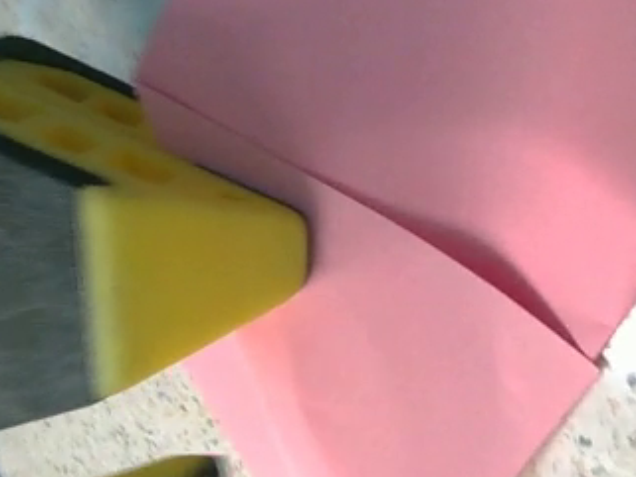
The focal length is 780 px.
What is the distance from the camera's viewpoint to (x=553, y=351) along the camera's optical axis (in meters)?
0.13

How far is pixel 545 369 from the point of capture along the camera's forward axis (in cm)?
13.5

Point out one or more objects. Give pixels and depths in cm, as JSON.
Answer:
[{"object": "paper", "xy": [585, 20], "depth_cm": 11.5}]

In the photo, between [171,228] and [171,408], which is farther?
[171,408]

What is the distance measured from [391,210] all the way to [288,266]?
23mm

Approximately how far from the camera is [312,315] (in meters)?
0.16

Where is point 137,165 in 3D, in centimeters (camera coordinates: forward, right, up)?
(13.2, -2.9, 1.2)

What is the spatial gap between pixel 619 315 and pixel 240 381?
0.09m

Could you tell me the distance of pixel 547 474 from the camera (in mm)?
141

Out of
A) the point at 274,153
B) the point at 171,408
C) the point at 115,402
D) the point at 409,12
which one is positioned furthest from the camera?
the point at 115,402

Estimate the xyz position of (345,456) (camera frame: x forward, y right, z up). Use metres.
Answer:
(0.169, 0.006, -0.047)

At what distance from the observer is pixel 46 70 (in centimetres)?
15.3

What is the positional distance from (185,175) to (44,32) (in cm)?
14.6

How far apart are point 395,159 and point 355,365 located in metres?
0.04

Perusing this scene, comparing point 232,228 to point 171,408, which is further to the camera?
point 171,408

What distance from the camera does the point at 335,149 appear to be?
0.15 meters

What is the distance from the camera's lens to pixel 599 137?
0.12 meters

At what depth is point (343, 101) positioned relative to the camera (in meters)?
0.15
